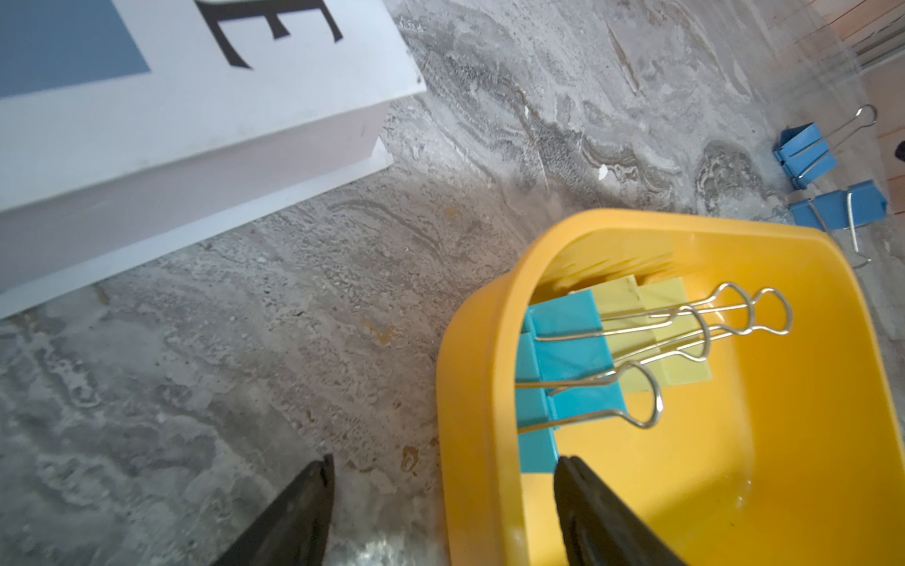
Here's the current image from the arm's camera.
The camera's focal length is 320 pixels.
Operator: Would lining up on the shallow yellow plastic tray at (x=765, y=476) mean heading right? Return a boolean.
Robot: true
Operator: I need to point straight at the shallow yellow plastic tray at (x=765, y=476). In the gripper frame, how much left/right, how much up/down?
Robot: Right: 19.6 cm / down: 9.7 cm.
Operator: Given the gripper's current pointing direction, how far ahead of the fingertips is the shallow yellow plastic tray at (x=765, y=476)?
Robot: Approx. 6.1 cm.
